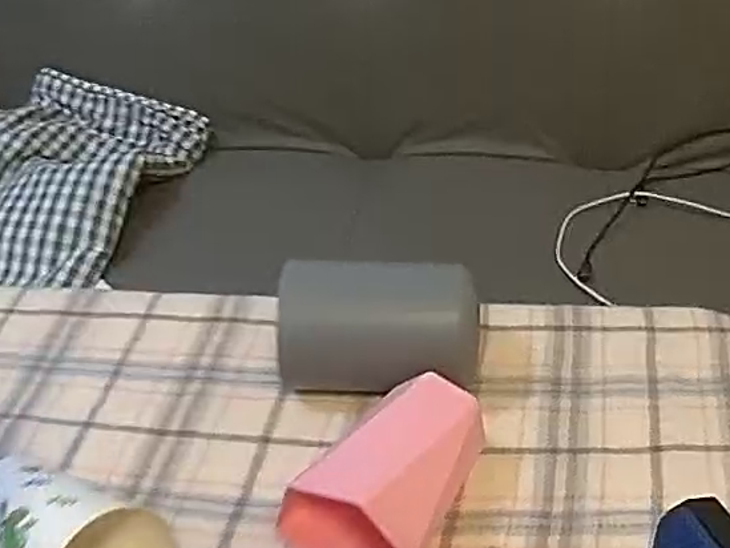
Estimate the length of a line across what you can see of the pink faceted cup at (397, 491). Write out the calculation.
Real size: about 5.7 cm
Edge pixels: (347, 436), (437, 535)
Size in the image = sqrt((437 - 347)^2 + (535 - 436)^2) = 134 px
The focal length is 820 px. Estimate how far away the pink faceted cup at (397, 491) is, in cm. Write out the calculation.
Distance = focal length * real size / size in the image = 820 * 5.7 / 134 = 34.9 cm
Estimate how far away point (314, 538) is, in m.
0.333
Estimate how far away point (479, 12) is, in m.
0.926
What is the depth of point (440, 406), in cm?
36.2
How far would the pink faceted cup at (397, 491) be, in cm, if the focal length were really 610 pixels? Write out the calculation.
Distance = focal length * real size / size in the image = 610 * 5.7 / 134 = 25.9 cm
